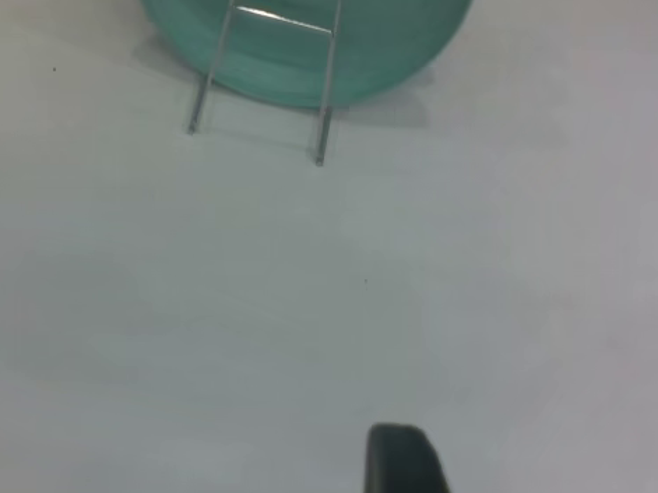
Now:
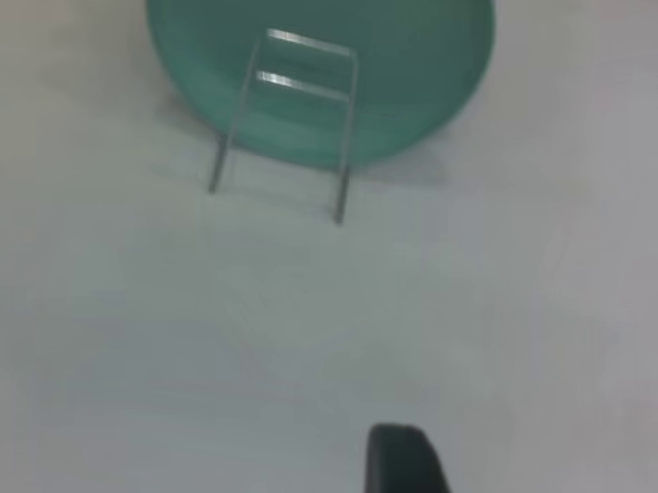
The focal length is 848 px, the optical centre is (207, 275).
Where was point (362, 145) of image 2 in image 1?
[344, 86]
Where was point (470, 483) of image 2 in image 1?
[448, 421]
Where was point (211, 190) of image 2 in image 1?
[190, 131]
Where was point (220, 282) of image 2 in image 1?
[199, 224]
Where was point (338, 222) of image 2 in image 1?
[319, 166]
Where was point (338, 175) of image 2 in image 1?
[320, 116]
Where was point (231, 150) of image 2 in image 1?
[210, 90]
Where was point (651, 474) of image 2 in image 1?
[628, 411]
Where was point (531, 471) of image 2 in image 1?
[509, 408]
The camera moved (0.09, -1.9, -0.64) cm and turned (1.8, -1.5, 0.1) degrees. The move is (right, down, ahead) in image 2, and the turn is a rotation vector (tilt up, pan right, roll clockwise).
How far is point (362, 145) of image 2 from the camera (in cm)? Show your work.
Match in image 1: (344, 86)
Lens distortion: small
Without the rotation = (344, 86) rotated by (-1.8, 1.5, -0.1) degrees = (366, 113)
Parallax in y = 113 - 145 = -32 px
Pixels from centre = 113 - 275 = -162 px
Depth = (focal length × move down - pixels from centre × move ahead) / parallax = (848 × (-1.9) - (-162) × (-0.64)) / (-32) = (-1611.2 - 103.68) / (-32) = -1714.88 / (-32) = 53.6 cm
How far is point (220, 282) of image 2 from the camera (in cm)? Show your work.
Match in image 1: (199, 224)
Lens distortion: small
Without the rotation = (199, 224) rotated by (-1.8, 1.5, -0.1) degrees = (221, 251)
Parallax in y = 251 - 282 = -31 px
Pixels from centre = 251 - 275 = -24 px
Depth = (focal length × move down - pixels from centre × move ahead) / parallax = (848 × (-1.9) - (-24) × (-0.64)) / (-31) = (-1611.2 - 15.36) / (-31) = -1626.56 / (-31) = 52.5 cm
